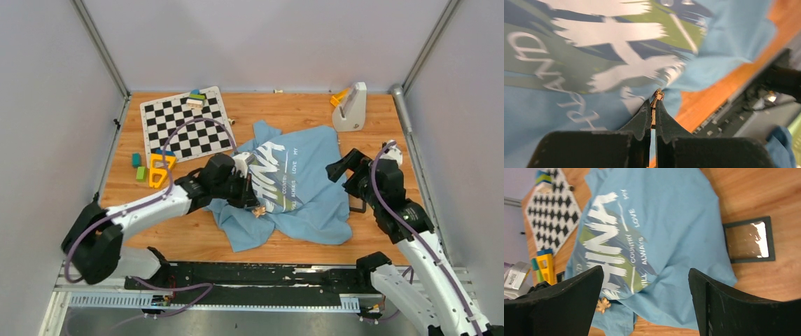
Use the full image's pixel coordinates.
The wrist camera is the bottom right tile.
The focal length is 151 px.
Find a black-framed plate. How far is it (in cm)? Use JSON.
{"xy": [749, 240], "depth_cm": 24.3}
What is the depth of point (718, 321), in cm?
8.0
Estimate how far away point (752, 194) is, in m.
0.249
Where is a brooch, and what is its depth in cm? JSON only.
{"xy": [603, 304], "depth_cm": 35.7}
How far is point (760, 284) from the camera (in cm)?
24.6
